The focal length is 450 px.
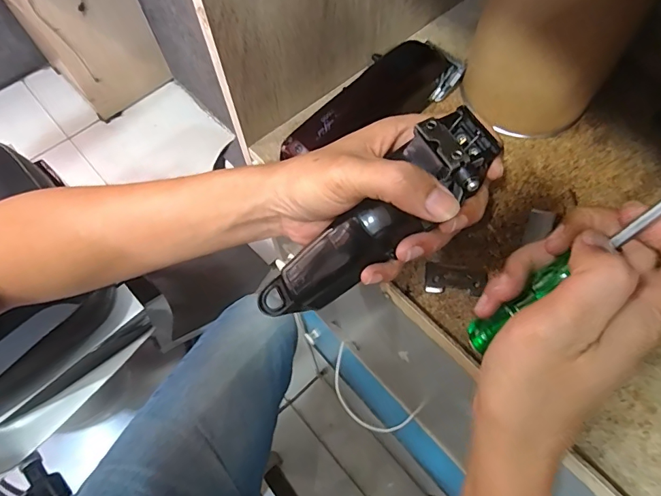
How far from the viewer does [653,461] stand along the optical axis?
0.820 feet

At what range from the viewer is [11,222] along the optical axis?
1.102 ft

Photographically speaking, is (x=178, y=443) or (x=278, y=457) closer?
(x=178, y=443)

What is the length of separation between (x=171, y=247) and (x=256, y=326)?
0.370 meters

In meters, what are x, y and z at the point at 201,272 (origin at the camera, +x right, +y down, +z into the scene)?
(-0.314, 0.060, 1.083)

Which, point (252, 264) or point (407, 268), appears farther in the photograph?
point (252, 264)

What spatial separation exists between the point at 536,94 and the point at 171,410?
0.532 meters

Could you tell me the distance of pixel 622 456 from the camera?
0.251 m

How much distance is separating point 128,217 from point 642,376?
0.353 meters

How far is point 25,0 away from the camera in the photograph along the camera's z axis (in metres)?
1.146

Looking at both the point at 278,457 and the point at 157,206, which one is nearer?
the point at 157,206

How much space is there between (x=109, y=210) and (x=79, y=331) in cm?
43.1

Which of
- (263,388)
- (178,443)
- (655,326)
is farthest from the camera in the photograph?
(263,388)

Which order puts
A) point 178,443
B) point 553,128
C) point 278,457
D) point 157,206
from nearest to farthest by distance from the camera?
point 157,206 → point 553,128 → point 178,443 → point 278,457

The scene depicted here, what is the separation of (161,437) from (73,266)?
11.83 inches

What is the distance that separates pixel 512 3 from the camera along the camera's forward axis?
0.283m

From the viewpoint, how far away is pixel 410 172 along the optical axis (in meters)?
0.227

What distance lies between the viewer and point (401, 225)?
0.844ft

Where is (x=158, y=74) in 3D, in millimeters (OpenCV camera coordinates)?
(-582, -588, 1514)

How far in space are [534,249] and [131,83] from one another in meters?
1.578

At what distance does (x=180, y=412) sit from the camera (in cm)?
56.4

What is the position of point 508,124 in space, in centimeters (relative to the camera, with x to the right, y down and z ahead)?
(13.9, -9.7, 35.0)

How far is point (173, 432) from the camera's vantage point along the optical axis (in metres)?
0.546
